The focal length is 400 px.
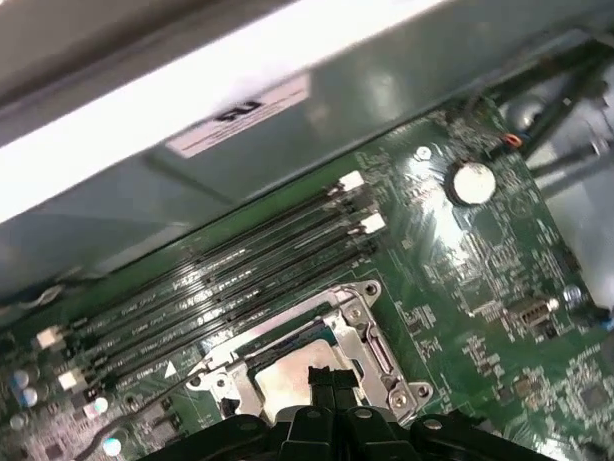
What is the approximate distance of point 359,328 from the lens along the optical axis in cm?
18.7

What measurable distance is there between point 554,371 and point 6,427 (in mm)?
269

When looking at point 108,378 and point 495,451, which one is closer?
point 495,451

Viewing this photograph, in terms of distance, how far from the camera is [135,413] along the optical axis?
0.188 meters

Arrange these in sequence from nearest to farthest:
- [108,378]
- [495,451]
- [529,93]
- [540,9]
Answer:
[495,451] < [540,9] < [108,378] < [529,93]

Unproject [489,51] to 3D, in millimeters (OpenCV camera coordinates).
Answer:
(64, -63, 138)

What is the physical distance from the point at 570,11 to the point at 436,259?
0.111 m

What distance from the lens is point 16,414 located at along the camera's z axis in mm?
187

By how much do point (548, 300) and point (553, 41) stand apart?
0.389ft

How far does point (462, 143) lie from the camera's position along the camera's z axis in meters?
0.194

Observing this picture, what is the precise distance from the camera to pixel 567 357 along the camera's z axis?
0.195 metres

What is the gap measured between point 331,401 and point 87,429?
5.31 inches

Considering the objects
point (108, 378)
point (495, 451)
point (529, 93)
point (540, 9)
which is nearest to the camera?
point (495, 451)

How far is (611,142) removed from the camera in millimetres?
208

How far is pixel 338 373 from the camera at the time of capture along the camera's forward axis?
0.148 m

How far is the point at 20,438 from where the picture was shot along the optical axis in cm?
18.7

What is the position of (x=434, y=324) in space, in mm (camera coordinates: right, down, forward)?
(63, 46, 193)

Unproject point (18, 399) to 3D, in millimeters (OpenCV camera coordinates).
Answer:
(-138, 81, 187)

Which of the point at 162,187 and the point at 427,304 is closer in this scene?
the point at 162,187

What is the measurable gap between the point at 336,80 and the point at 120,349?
0.164 metres

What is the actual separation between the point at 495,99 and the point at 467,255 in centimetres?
8.6

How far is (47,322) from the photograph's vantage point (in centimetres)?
18.8

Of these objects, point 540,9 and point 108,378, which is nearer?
point 540,9
